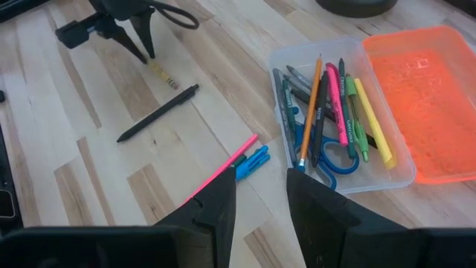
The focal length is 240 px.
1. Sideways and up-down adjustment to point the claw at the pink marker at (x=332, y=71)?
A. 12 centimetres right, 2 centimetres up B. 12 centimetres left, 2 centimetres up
A
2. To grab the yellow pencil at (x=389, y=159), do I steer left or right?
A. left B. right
B
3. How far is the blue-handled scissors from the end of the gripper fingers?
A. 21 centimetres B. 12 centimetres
A
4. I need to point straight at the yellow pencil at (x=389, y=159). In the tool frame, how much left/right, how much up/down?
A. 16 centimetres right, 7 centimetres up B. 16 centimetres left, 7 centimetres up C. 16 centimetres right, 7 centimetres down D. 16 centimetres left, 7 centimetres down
C
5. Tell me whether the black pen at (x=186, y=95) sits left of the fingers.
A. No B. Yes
B
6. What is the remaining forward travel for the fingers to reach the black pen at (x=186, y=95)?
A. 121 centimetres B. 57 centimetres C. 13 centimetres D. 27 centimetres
D
